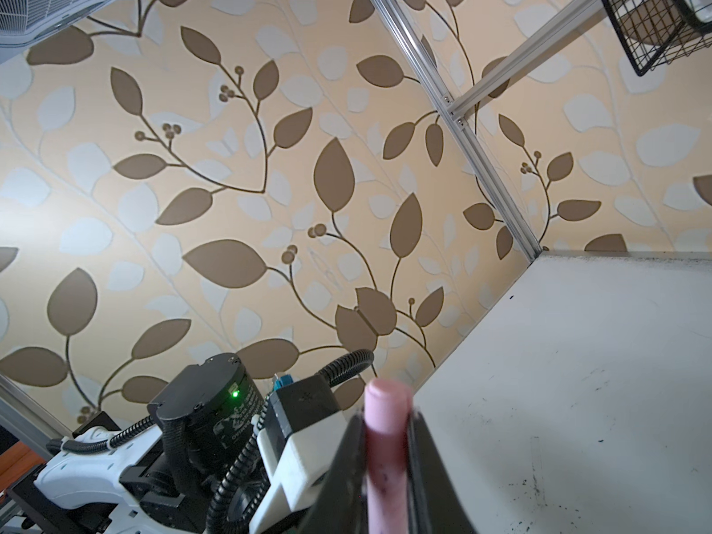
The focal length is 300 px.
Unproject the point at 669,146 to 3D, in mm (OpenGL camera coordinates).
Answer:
(477, 173, -404)

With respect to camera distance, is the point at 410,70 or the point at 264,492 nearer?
the point at 264,492

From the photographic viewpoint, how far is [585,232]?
628 millimetres

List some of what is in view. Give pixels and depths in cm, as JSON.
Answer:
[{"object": "pink pen cap", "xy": [388, 439], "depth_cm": 8.7}]

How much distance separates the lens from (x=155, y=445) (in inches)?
11.98

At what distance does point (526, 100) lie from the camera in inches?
21.79

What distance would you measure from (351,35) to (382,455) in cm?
81.7

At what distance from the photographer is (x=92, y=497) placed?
0.315m

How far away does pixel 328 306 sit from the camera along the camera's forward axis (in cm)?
70.9

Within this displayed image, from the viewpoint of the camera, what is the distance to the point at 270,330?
685 mm

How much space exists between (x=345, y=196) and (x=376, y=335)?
322 millimetres

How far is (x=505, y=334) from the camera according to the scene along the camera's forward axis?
62.0 centimetres

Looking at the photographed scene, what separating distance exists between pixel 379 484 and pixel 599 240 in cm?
75.0

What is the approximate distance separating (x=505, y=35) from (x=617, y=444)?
62.7cm

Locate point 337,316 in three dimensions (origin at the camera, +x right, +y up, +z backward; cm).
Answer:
(-4.0, -10.8, -71.5)

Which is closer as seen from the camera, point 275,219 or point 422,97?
point 275,219

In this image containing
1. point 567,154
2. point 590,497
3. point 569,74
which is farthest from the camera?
point 567,154

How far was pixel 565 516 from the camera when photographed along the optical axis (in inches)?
12.91
